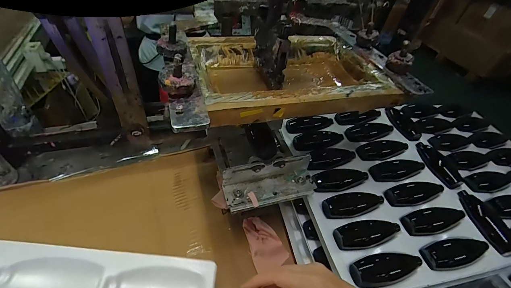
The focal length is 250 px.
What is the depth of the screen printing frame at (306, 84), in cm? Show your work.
Edges: (205, 104), (402, 90)
Actual size ≈ 25.8 cm
Apparent size = √((402 − 205)² + (104 − 90)²) = 197 px
Distance = focal length × actual size / apparent size = 250 × 25.8 / 197 = 32.7 cm
